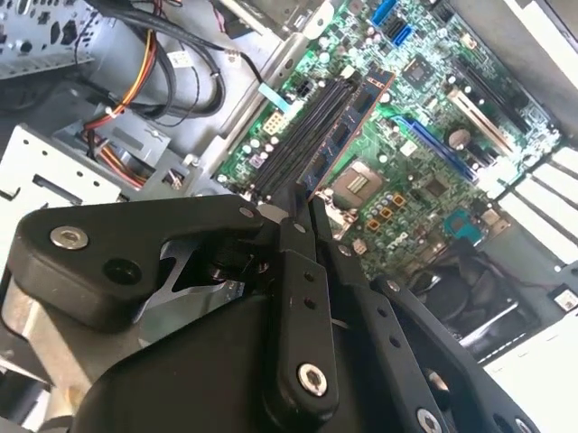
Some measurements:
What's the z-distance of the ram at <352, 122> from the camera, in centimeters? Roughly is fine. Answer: Close to 15 cm.
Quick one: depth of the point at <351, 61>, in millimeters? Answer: 308 mm from the camera.
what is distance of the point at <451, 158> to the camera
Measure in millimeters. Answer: 343 mm.
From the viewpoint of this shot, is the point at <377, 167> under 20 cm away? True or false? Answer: False.
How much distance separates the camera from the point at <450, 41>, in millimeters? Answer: About 300 mm.
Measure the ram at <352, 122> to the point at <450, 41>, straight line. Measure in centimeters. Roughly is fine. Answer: It comes to 22 cm.
